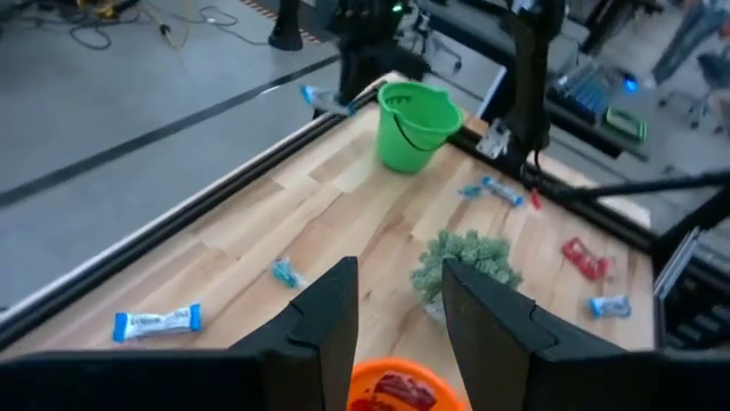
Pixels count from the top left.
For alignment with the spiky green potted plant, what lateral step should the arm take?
137 mm right
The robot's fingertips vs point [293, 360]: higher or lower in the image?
higher
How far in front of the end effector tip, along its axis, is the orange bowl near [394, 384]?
about 188 mm
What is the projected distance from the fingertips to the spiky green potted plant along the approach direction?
about 335 mm
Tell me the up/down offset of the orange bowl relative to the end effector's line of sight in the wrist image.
233 mm down
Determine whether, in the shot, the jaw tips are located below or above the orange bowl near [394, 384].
above
